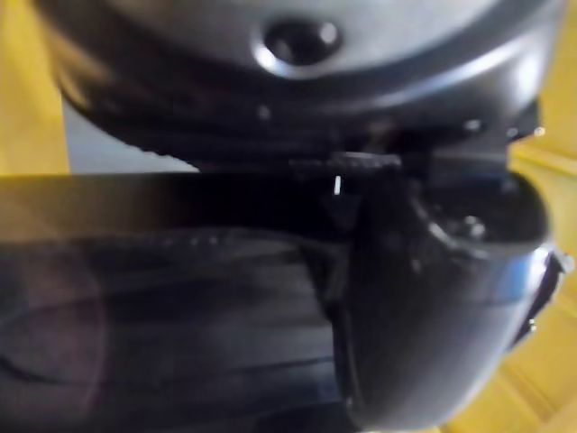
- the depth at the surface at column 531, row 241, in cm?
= 3.8
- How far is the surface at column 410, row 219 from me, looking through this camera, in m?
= 0.043
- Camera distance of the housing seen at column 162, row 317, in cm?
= 6.4
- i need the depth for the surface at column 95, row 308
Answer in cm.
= 6.3
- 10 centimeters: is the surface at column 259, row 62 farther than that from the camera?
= No.
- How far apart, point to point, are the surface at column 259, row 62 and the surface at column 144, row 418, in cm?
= 11.4
